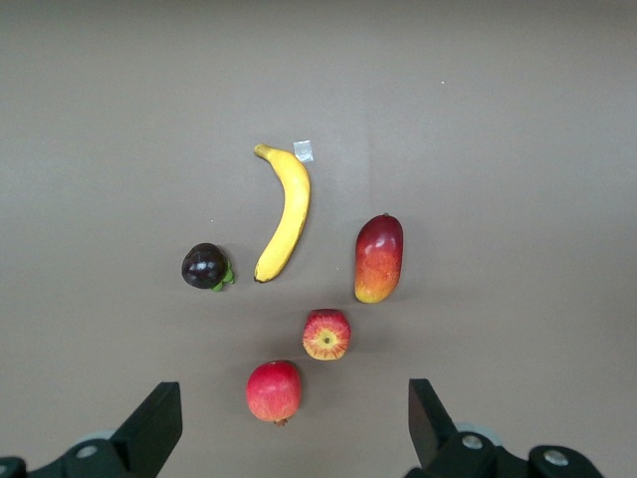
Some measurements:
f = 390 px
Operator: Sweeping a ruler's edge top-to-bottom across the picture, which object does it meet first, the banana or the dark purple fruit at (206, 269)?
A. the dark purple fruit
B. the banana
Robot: B
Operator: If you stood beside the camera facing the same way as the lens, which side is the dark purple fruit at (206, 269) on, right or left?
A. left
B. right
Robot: A
